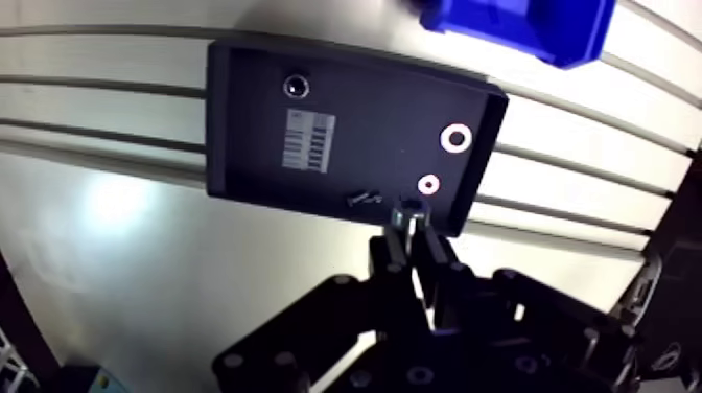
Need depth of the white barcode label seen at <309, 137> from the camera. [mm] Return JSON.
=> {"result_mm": 306}
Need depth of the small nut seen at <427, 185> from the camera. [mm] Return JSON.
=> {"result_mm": 321}
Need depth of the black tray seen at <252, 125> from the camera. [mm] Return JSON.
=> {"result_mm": 304}
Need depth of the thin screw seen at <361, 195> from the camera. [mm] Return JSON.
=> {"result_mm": 327}
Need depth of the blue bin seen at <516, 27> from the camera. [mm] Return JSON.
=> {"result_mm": 234}
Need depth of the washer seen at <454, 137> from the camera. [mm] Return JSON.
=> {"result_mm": 296}
